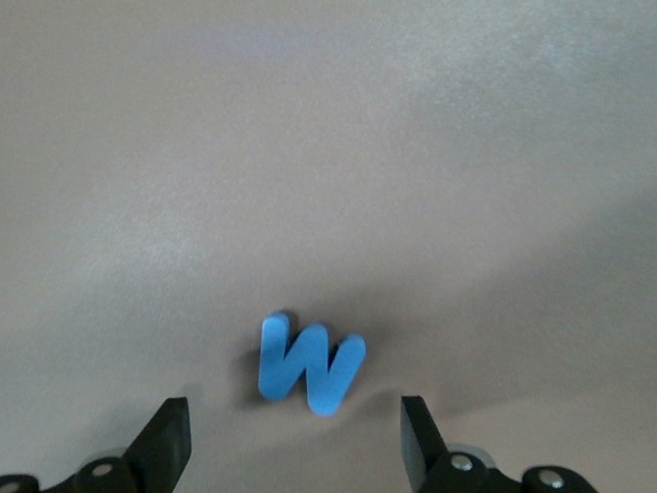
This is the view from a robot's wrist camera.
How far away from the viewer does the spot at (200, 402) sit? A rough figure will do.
18 centimetres
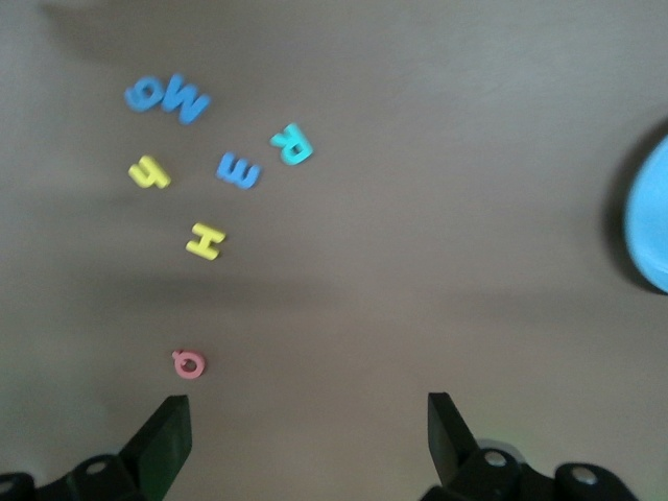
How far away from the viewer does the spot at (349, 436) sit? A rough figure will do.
48 centimetres
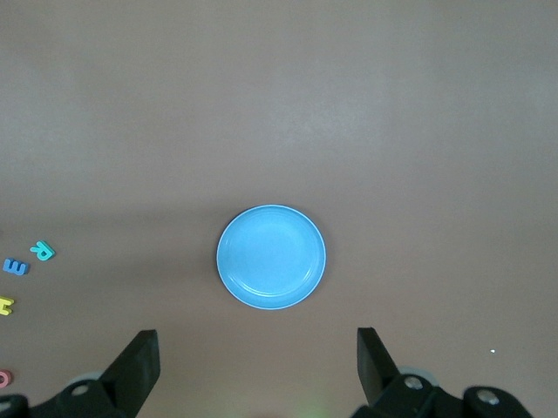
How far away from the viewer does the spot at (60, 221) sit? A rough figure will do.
61 centimetres
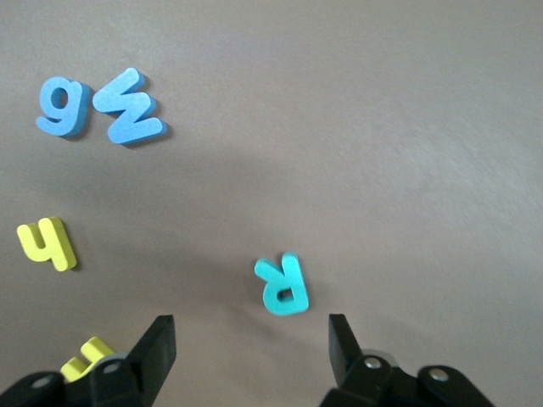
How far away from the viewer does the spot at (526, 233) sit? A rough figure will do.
18 centimetres
